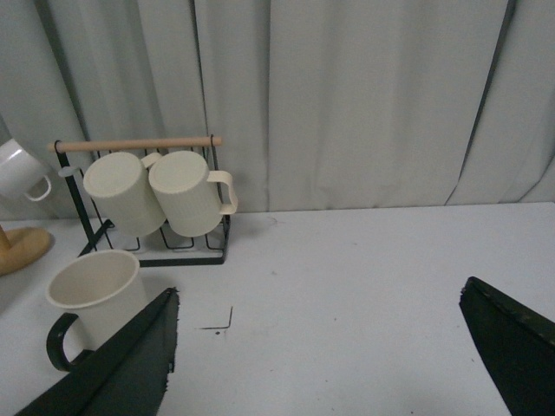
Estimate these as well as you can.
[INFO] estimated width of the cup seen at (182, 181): 9.7 cm
